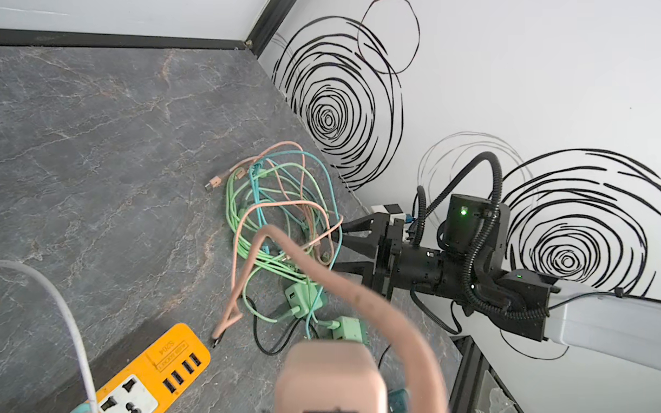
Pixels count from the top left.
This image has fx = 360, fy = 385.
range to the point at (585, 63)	537 millimetres.
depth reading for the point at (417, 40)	644 millimetres.
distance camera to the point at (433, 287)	454 millimetres.
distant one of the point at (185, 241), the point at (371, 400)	The point at (185, 241).
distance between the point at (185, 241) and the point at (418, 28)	502 millimetres.
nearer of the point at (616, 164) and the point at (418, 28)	The point at (616, 164).
